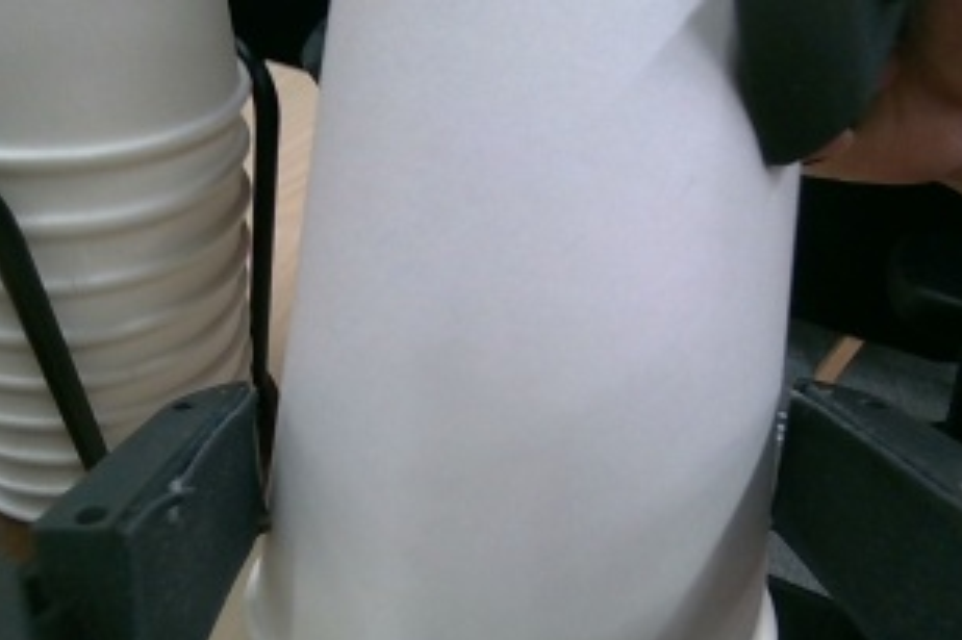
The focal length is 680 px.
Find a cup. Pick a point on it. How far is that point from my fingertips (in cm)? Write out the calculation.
Where the fingertips would meet: at (511, 419), depth ≈ 11.4 cm
Cup: at (526, 388), depth ≈ 7.0 cm
Ahead = object depth - fingertip depth = 7.0 - 11.4 = -4.4 cm
Right of the fingertips ≈ -0.2 cm
Down from the fingertips ≈ -0.6 cm
Distance = √(ahead² + right² + down²) = √((-4.4)² + (-0.2)² + (-0.6)²) = 4.4 cm
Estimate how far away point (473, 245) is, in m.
0.068
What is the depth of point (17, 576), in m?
0.062
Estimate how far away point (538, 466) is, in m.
0.072
